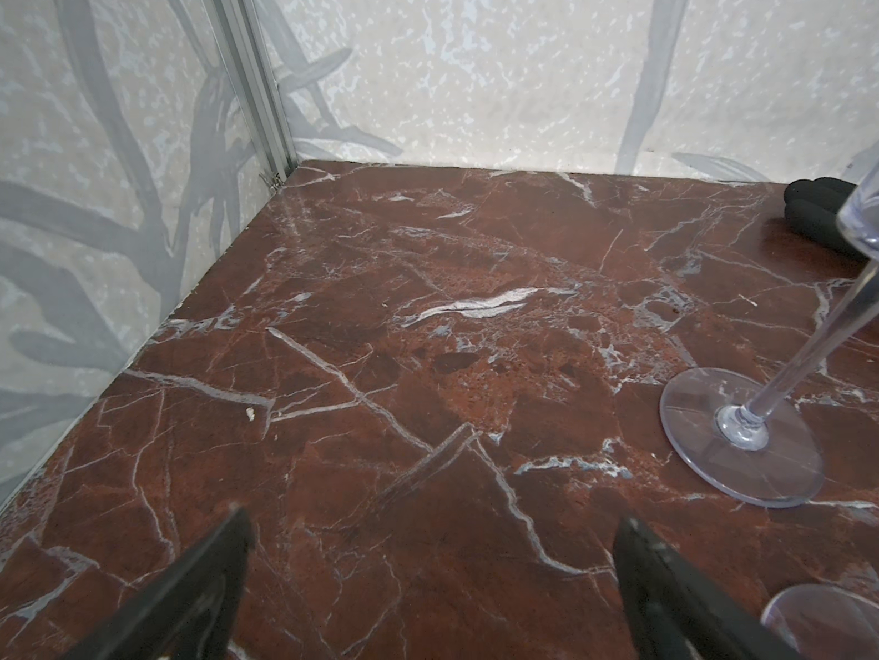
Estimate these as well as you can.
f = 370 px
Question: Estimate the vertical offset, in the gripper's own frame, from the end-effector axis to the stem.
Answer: 31 mm up.

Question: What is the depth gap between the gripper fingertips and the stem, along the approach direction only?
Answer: ~58 mm.

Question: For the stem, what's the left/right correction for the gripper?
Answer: 153 mm right.

